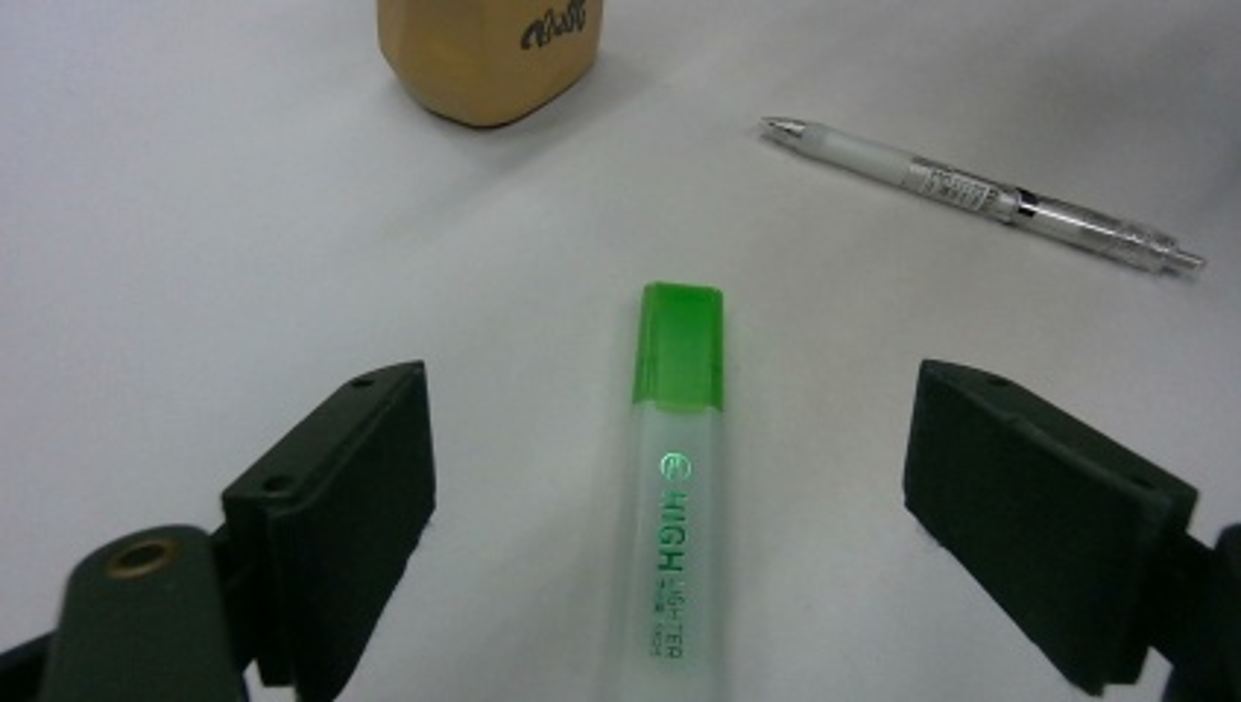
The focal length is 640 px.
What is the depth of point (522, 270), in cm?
20.2
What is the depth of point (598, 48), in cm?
26.6
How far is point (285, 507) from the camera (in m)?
0.061
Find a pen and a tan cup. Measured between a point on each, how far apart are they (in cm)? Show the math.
Pen: pixel (1122, 241), depth ≈ 20.7 cm
Tan cup: pixel (484, 57), depth ≈ 21.0 cm
Gap in the image plane ≈ 21.9 cm
Depth gap = 21.0 − 20.7 = 0.3 cm
Distance = √(gap in the image plane² + depth gap²) = √(21.9² + 0.3²) = 21.9 cm
